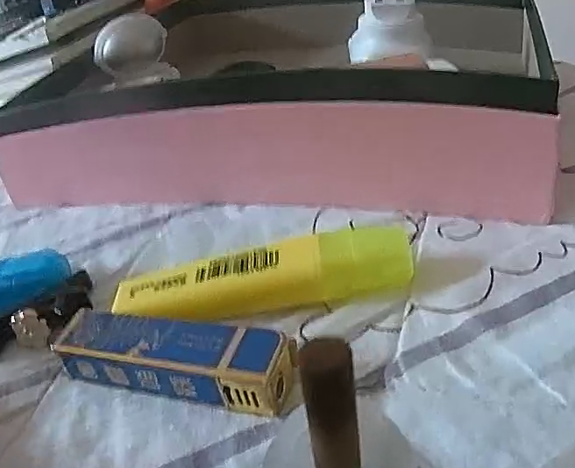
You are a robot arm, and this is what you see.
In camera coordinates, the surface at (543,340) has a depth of 14.4 cm.
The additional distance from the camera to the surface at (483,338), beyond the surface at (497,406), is 2.1 cm.
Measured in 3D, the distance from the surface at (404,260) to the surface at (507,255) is 4.1 cm.
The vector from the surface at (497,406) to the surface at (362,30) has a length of 24.6 cm.
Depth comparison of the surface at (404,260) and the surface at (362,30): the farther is the surface at (362,30).
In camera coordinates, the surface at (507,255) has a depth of 17.9 cm.
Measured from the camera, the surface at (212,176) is 23.5 cm away.
